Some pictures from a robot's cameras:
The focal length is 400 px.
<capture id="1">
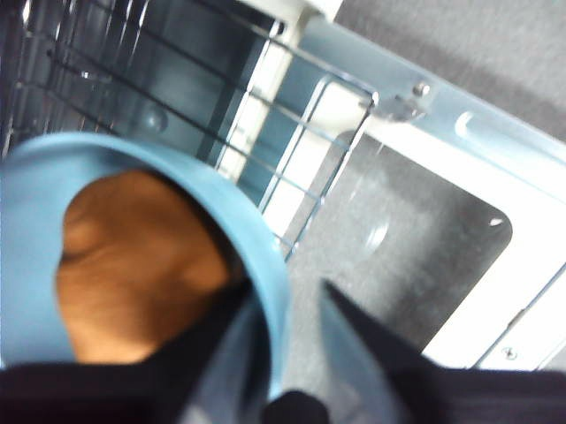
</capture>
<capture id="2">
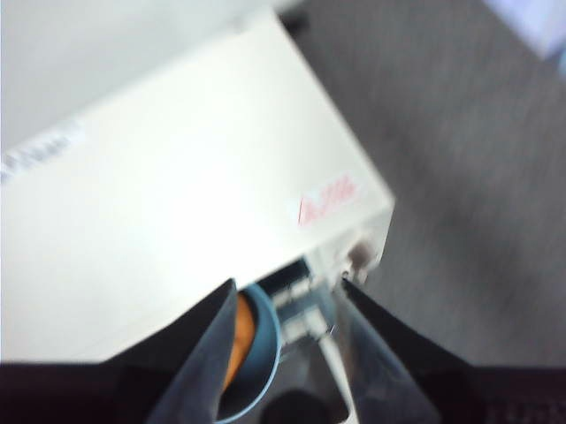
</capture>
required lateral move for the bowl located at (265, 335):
Left.
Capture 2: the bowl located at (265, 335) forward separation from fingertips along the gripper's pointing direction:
6.9in.
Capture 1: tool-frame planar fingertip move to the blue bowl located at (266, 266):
Left by 0.3in; up by 0.6in.
